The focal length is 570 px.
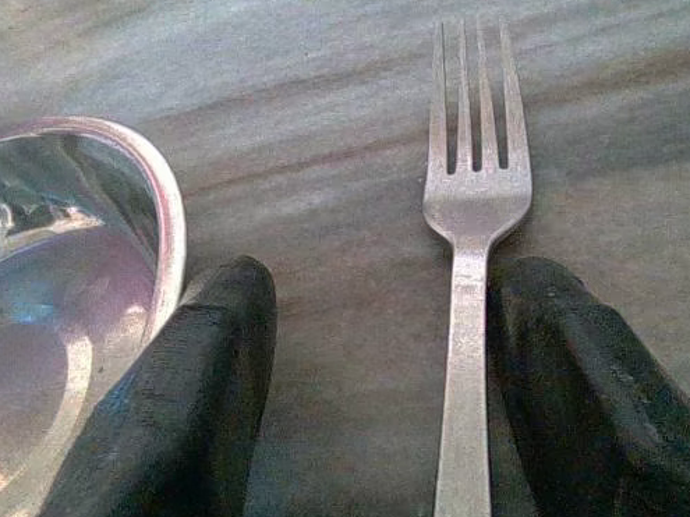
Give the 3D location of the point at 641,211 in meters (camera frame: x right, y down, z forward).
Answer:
(0.053, -0.009, 0.100)

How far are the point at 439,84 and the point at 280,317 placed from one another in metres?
0.072

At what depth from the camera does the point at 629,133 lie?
112 millimetres

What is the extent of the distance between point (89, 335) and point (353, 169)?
0.248 feet

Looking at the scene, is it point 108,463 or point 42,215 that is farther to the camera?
point 42,215

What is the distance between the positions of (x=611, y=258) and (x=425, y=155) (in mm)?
47

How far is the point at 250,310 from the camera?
0.095 meters

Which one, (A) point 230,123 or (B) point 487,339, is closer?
(B) point 487,339

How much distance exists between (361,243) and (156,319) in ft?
0.149

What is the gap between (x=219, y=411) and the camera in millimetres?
70

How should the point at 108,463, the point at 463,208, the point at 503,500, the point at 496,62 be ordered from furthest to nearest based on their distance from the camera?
the point at 496,62
the point at 463,208
the point at 503,500
the point at 108,463

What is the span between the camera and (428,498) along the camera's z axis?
8.1 cm

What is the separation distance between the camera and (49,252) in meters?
0.150

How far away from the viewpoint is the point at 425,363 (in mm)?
94

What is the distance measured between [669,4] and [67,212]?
0.515 ft

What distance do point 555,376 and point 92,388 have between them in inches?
3.92

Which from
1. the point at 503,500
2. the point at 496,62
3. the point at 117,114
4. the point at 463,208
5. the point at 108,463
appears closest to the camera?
the point at 108,463

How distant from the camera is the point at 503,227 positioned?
0.107 meters

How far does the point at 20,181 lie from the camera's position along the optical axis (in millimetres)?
140

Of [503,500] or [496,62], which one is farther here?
[496,62]

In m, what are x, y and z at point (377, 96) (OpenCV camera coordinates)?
(0.008, -0.042, 0.145)

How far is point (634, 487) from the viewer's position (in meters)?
0.059

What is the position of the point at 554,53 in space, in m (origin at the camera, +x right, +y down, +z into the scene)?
(0.050, -0.049, 0.133)
